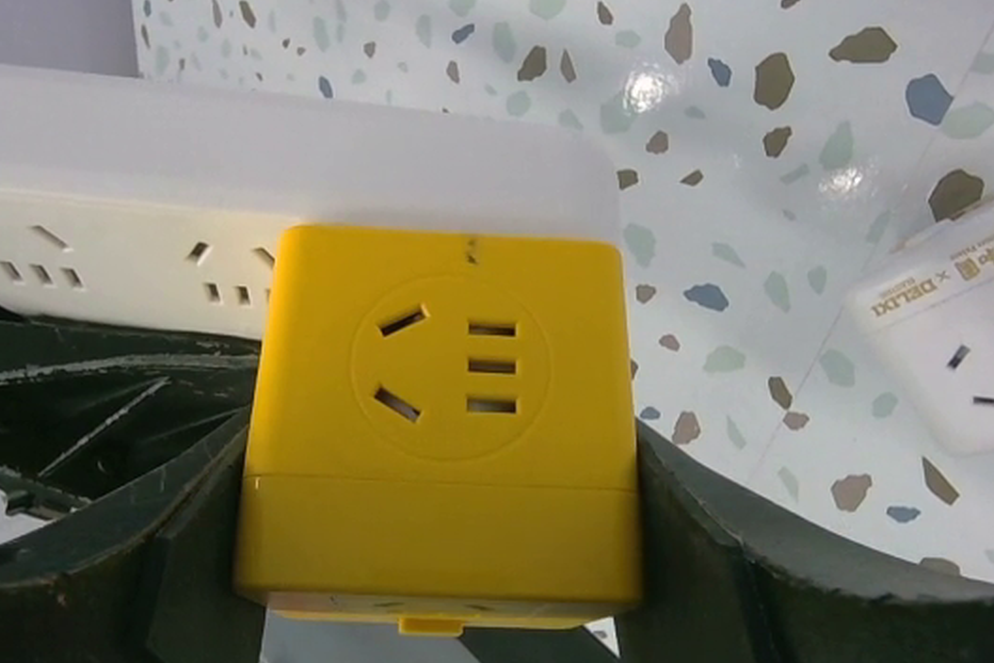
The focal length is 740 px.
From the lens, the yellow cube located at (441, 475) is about 10.5 cm away.
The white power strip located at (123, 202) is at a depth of 13.0 cm.
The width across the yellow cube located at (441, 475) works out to 5.6 cm.
